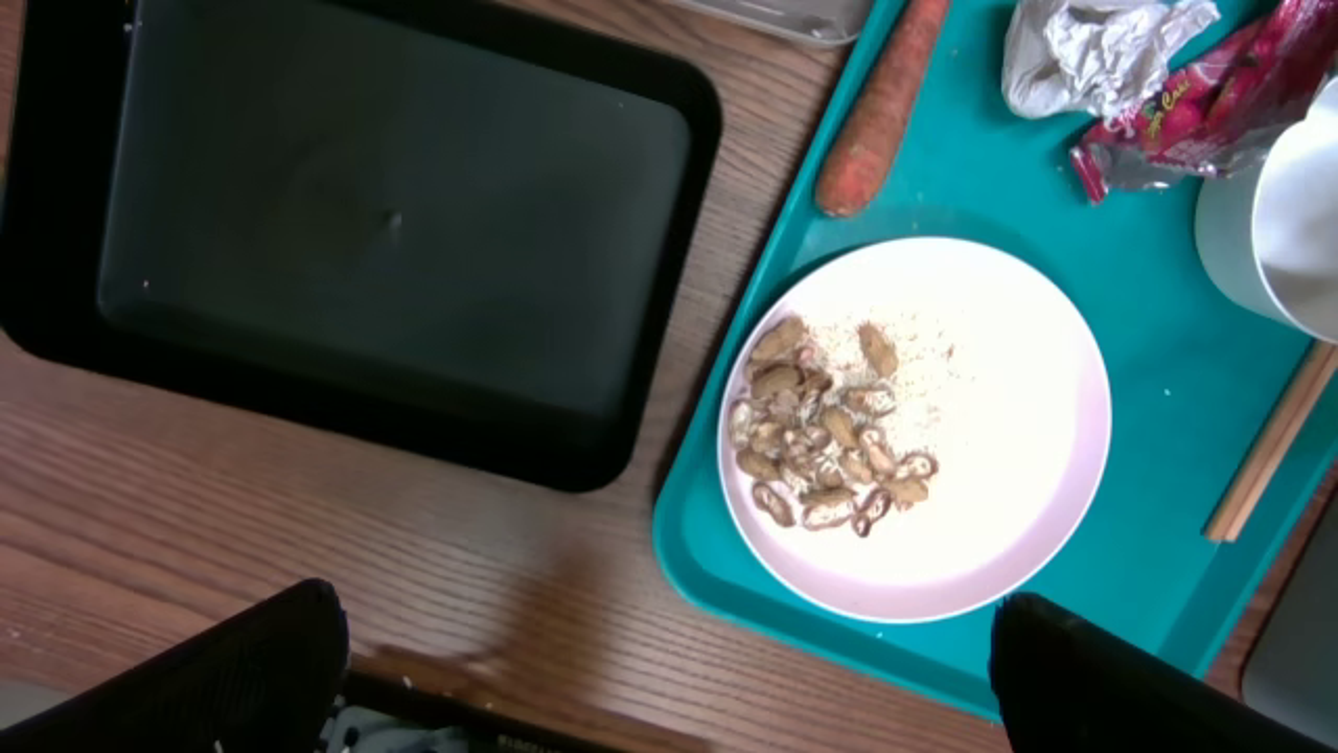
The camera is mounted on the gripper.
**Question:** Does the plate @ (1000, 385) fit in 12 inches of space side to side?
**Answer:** Yes.

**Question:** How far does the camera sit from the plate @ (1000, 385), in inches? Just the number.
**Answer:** 12.9

